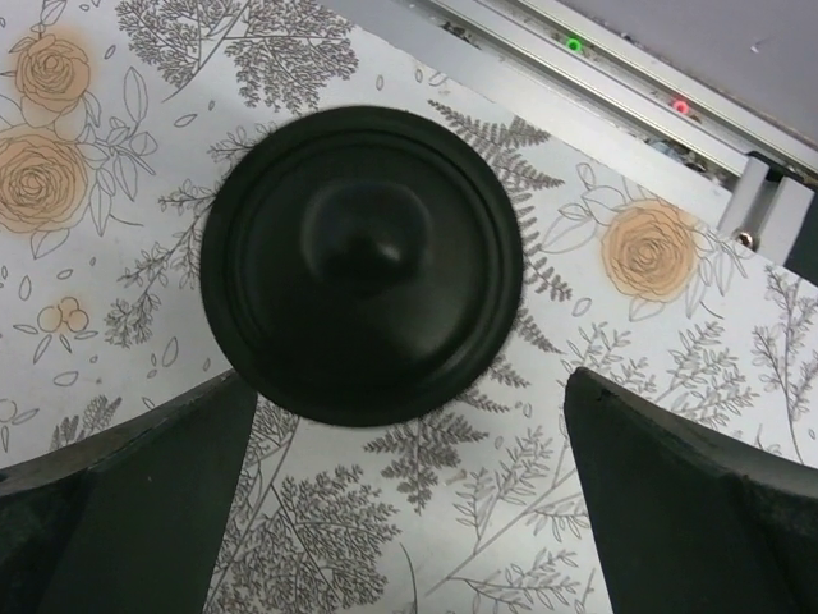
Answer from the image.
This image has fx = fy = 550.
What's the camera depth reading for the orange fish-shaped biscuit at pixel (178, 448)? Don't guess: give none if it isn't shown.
none
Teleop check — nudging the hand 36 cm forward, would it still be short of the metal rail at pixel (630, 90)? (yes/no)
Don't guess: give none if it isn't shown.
no
